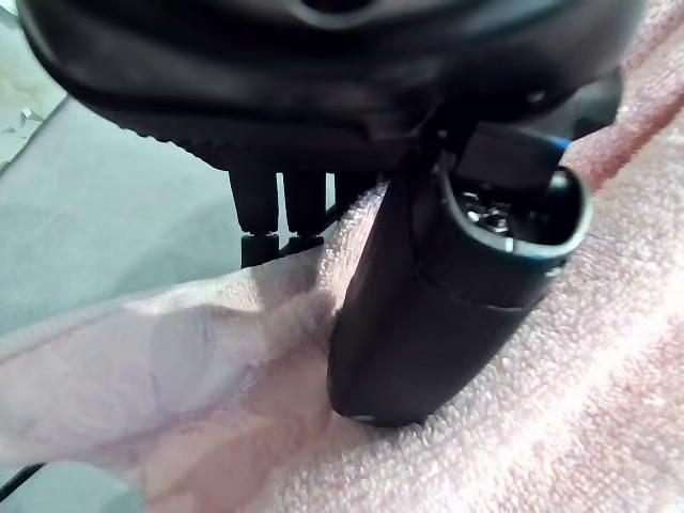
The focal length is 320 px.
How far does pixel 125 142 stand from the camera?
0.22 metres

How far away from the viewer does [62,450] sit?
161 millimetres

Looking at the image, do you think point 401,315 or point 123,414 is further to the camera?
point 123,414

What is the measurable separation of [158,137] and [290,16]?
37mm

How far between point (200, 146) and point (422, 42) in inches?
1.87

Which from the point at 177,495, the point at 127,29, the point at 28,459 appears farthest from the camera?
the point at 28,459

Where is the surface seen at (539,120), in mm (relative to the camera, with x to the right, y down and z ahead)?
(29, -24, 52)

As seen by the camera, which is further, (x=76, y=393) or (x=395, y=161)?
(x=76, y=393)

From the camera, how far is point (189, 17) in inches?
1.61

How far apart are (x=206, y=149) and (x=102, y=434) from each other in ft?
0.52

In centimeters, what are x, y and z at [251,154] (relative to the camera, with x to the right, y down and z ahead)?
(-2.2, -2.4, 6.7)

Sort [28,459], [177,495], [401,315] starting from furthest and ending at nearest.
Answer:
1. [28,459]
2. [177,495]
3. [401,315]

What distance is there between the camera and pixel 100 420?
15.2cm

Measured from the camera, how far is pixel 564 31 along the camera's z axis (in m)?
0.04

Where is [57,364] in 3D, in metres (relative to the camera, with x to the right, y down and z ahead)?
(-0.132, 0.041, 0.144)

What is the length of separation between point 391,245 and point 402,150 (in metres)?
0.02

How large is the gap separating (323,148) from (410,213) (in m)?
0.02

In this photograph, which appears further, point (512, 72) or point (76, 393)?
point (76, 393)

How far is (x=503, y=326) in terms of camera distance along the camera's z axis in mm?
64

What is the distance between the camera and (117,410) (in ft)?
0.49

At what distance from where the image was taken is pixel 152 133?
0.06 meters

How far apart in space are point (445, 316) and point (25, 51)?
33.2 centimetres

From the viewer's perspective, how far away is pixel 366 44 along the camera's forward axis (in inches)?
1.77
